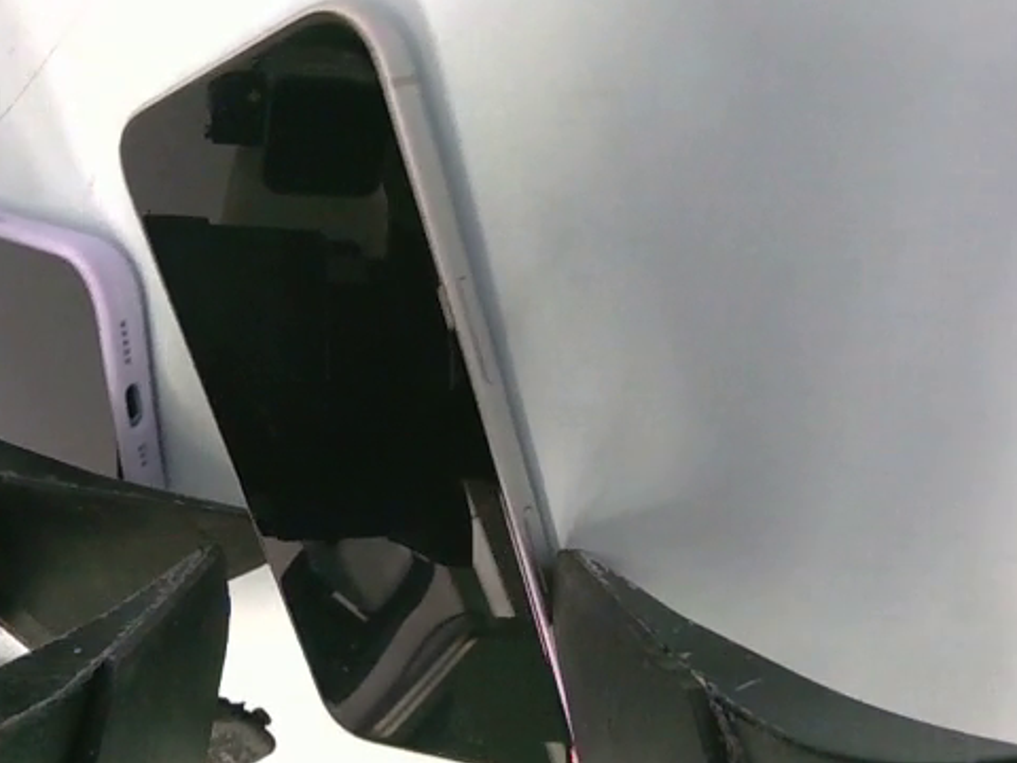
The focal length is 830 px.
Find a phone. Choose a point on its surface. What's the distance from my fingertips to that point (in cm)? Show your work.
Where the fingertips would meet: pixel (390, 566), depth: about 14.9 cm
Phone: pixel (287, 174), depth: about 14.4 cm
Ahead = object depth - fingertip depth = 14.4 - 14.9 = -0.5 cm
Right of the fingertips: about -1.8 cm
Down from the fingertips: about -6.9 cm
Straight-line distance = sqrt(ahead^2 + right^2 + down^2) = sqrt((-0.5)^2 + (-1.8)^2 + (-6.9)^2) = 7.1 cm
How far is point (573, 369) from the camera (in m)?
0.132
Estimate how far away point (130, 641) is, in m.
0.099
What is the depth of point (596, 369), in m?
0.129
